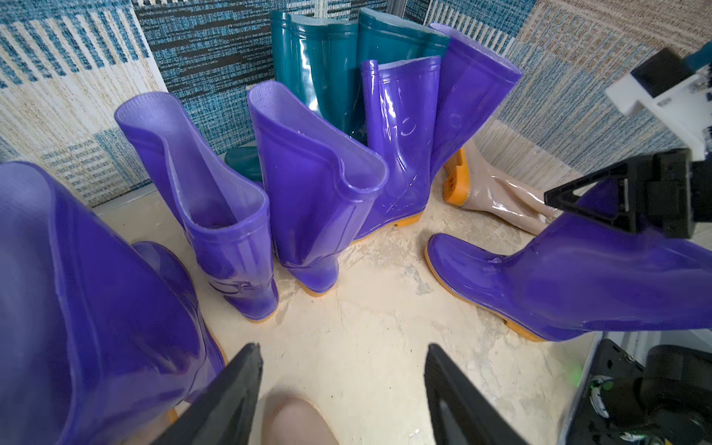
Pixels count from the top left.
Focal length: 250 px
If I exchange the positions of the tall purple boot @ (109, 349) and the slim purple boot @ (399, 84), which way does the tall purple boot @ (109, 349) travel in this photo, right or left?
right
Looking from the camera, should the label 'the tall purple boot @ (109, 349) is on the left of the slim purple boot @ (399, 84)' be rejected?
no
